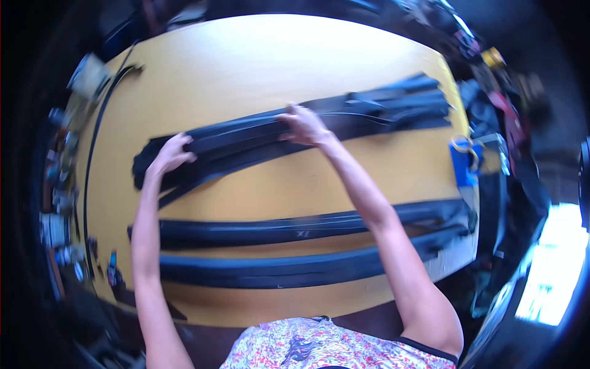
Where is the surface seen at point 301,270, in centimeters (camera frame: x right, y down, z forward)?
(-1.0, 23.1, 47.8)

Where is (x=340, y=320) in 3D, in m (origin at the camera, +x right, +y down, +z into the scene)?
(0.263, 1.018, 1.147)

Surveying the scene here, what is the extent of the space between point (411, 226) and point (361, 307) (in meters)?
0.345

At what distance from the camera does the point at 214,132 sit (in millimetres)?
454

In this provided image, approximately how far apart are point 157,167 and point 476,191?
1.291 meters

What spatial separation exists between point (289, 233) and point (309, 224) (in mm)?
61

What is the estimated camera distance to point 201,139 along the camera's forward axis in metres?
0.448

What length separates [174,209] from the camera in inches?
18.21

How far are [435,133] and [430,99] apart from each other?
6.44 inches

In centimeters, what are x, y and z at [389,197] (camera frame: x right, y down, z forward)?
(29.0, 4.1, 60.6)

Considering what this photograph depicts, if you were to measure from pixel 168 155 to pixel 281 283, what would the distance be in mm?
468

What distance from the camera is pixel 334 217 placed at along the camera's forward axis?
51.4cm

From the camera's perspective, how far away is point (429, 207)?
602mm

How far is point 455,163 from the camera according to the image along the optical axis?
2.085 feet

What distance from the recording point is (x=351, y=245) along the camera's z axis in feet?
1.689

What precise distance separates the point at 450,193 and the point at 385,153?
0.389m

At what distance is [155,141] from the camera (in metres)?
0.452

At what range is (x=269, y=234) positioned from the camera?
0.509m
